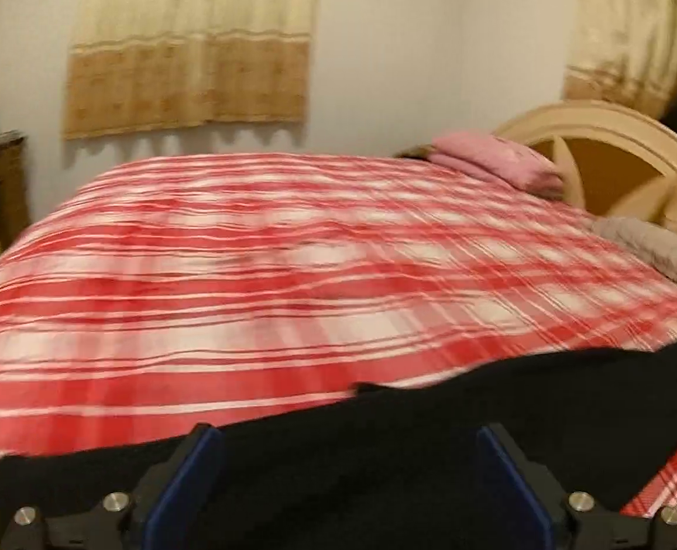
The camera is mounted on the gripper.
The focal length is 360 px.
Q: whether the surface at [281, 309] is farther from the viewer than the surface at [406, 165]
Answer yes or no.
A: no
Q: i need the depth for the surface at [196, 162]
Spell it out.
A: one hundred seven centimetres
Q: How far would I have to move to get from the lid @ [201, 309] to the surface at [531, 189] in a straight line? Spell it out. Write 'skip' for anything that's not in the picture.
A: skip
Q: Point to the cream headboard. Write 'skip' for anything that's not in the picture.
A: [591, 131]
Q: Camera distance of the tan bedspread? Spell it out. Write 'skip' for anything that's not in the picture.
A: skip
